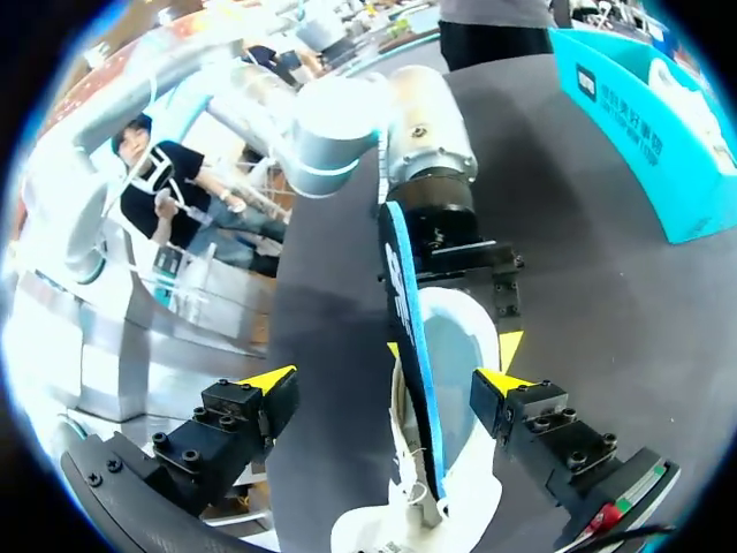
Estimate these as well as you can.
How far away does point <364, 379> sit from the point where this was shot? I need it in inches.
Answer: 11.1
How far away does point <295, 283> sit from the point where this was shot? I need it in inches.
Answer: 16.3
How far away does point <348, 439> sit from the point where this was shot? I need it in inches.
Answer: 10.4
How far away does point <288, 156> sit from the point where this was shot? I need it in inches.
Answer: 10.8
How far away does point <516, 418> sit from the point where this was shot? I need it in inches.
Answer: 2.5
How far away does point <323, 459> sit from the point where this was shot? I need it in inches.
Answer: 10.6
